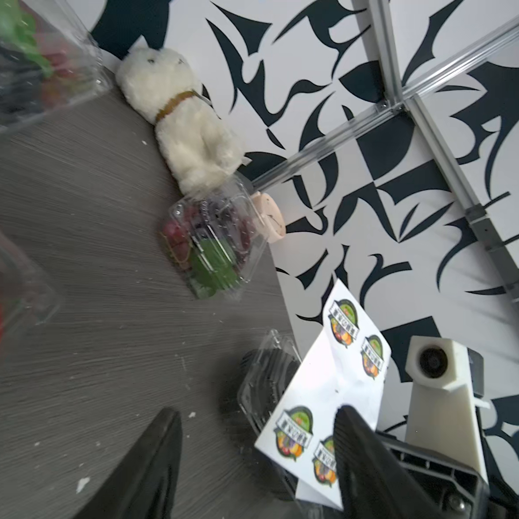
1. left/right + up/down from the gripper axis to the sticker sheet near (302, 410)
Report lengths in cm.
It's 2.4 centimetres right and 4.0 centimetres down.
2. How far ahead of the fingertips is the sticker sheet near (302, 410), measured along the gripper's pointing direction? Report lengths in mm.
35 millimetres or so.
